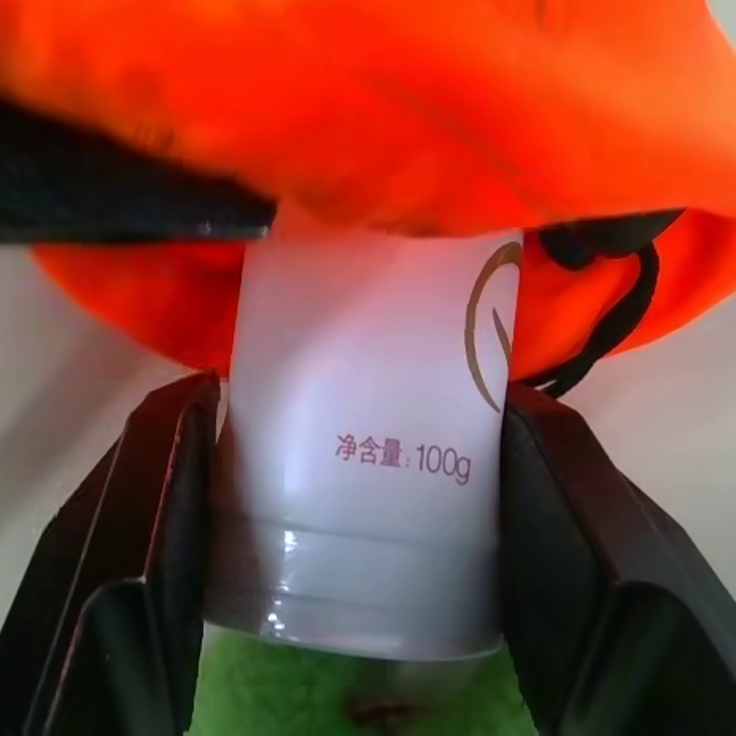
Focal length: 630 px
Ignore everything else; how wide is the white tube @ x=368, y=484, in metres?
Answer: 0.035 m
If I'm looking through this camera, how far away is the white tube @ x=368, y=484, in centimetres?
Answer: 7.2 cm
